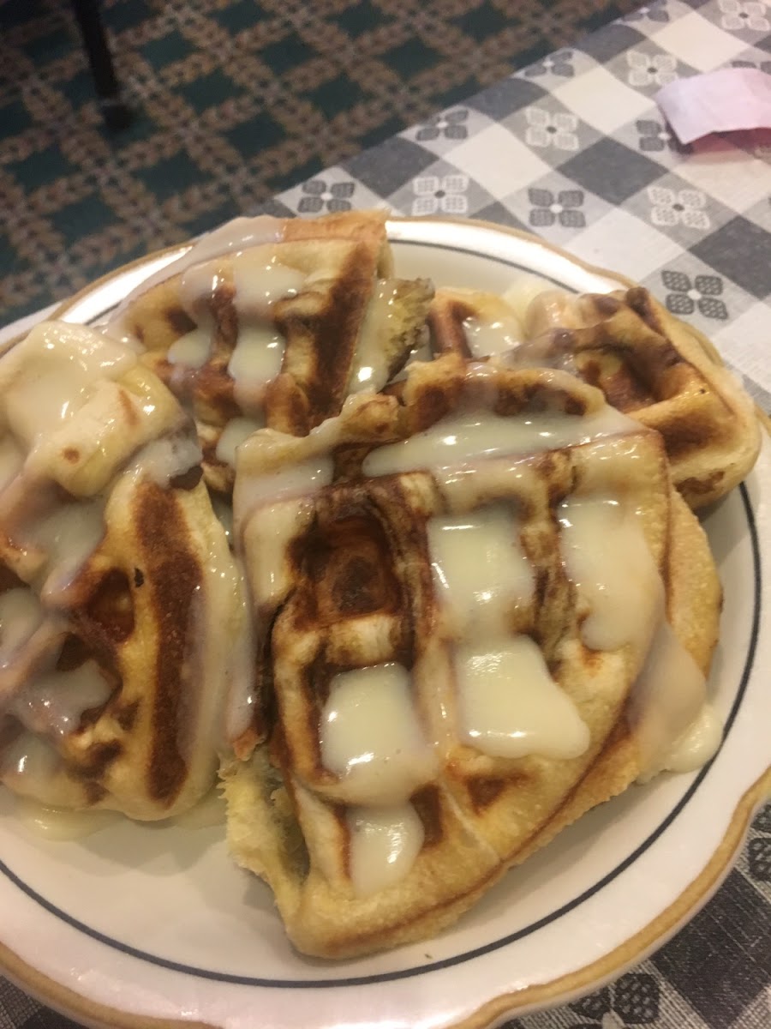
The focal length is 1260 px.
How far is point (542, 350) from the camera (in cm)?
25.4
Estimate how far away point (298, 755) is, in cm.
21.5
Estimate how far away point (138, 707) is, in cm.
22.5
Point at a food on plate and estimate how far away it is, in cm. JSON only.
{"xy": [458, 643], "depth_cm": 21.7}
